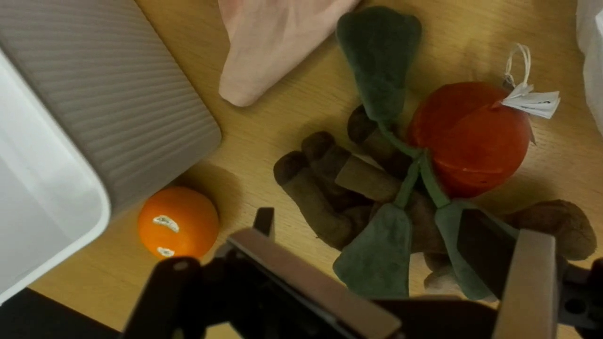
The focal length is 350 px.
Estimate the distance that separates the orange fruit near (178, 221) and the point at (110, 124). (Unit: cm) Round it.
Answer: about 13 centimeters
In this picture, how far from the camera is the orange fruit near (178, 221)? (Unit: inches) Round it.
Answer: about 12 inches
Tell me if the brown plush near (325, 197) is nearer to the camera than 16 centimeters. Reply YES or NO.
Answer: NO
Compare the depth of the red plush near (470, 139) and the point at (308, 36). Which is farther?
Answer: the point at (308, 36)
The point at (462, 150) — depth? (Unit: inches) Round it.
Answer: about 8 inches
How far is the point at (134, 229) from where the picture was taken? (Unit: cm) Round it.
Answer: about 40 centimeters
